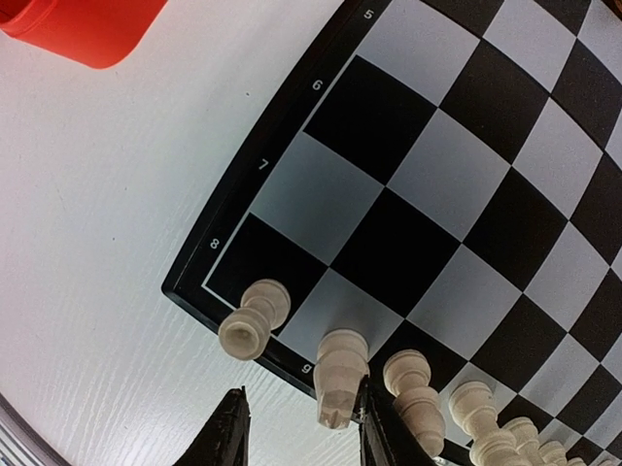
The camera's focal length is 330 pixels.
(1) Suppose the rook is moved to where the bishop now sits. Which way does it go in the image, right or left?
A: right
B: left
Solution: A
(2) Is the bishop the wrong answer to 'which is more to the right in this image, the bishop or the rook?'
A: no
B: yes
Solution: A
